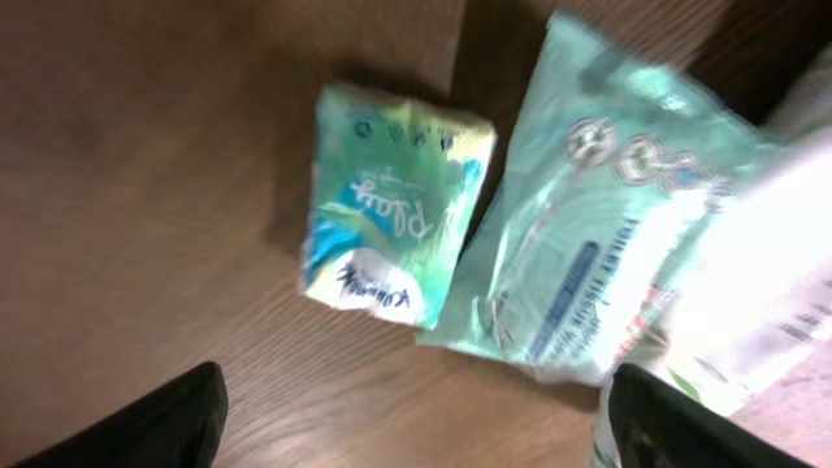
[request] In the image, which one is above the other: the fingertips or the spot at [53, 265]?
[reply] the spot at [53, 265]
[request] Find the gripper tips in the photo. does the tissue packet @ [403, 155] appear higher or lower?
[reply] higher
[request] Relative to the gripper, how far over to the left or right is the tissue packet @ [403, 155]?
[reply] left: 3 mm
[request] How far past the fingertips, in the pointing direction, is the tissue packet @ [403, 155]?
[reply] 51 mm
